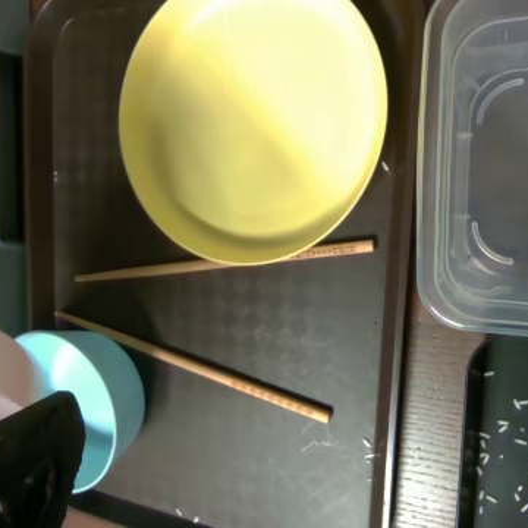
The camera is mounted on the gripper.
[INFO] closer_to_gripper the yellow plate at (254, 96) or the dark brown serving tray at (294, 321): the dark brown serving tray
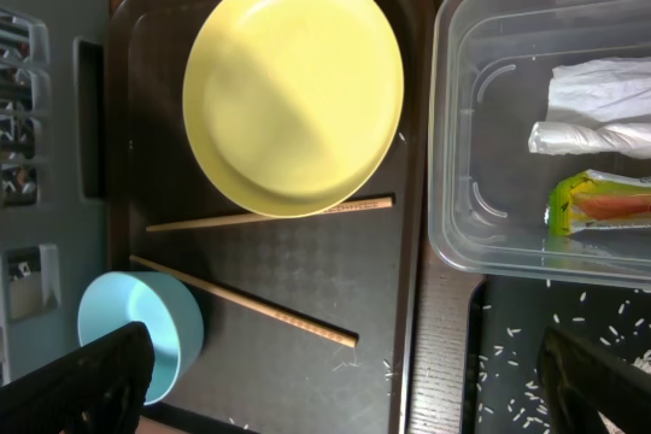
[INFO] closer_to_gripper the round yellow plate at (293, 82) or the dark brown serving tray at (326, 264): the dark brown serving tray
